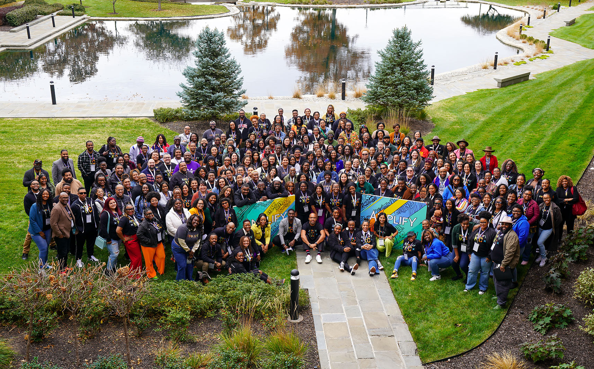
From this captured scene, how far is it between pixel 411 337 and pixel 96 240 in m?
6.63

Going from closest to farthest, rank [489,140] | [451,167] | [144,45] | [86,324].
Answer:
1. [86,324]
2. [451,167]
3. [489,140]
4. [144,45]

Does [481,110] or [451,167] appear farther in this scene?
[481,110]

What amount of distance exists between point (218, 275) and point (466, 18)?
50286mm

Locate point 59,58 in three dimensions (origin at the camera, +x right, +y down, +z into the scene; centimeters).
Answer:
(-1484, -784, 3130)

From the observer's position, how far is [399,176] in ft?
40.9

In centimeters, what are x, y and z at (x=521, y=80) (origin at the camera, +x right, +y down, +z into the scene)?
(1118, -520, 2503)

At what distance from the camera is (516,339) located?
8.74 m

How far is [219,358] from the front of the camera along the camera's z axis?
7918 millimetres

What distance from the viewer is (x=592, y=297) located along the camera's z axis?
29.3 feet

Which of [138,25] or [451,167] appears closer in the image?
[451,167]

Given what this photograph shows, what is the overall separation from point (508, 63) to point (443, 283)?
23329 mm

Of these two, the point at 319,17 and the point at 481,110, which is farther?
the point at 319,17

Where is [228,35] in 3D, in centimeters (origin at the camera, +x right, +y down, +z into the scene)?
(-562, -1215, 4094)

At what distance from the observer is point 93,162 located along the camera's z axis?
12852 millimetres

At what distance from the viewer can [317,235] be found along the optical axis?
39.1 feet

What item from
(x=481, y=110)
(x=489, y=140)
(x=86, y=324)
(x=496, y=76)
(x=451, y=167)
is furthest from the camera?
(x=496, y=76)

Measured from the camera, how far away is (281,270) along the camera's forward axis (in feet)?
36.5

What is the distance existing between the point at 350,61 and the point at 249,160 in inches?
847

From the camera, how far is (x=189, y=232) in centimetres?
1026

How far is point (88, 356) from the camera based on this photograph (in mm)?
8070

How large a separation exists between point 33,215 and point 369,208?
289 inches

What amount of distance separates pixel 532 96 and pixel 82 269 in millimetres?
19635
